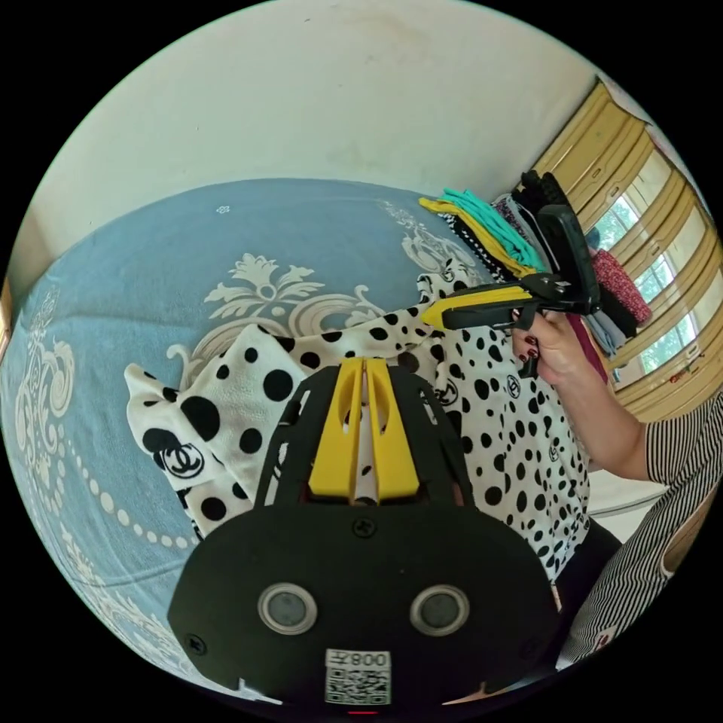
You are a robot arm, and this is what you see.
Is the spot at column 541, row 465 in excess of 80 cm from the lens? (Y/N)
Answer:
N
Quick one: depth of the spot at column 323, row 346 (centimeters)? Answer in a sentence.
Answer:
The estimated depth of the spot at column 323, row 346 from the camera is 25.2 cm.
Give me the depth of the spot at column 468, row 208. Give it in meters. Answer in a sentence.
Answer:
In this image, the depth of the spot at column 468, row 208 is roughly 0.546 m.
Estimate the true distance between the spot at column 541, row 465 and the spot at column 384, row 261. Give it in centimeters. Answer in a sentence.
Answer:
Measured in 3D, the distance from the spot at column 541, row 465 to the spot at column 384, row 261 is 51.8 cm.
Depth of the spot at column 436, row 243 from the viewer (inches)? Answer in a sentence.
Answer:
From where the picture was taken, the spot at column 436, row 243 is about 20.1 in away.
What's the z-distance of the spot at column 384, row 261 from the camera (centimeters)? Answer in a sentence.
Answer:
Seen from the camera, the spot at column 384, row 261 lies at a depth of 38.0 cm.
